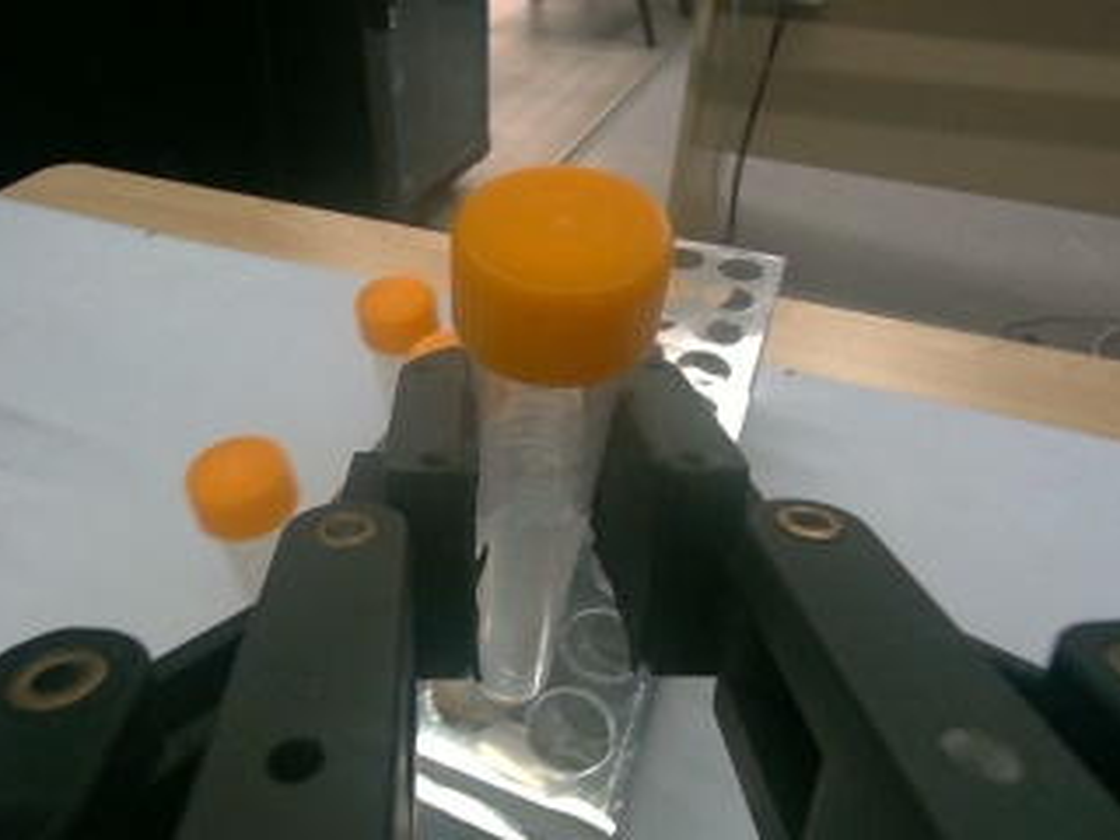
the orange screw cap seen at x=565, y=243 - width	1.7cm
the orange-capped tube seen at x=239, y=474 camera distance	15.2cm
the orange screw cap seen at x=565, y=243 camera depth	6.1cm
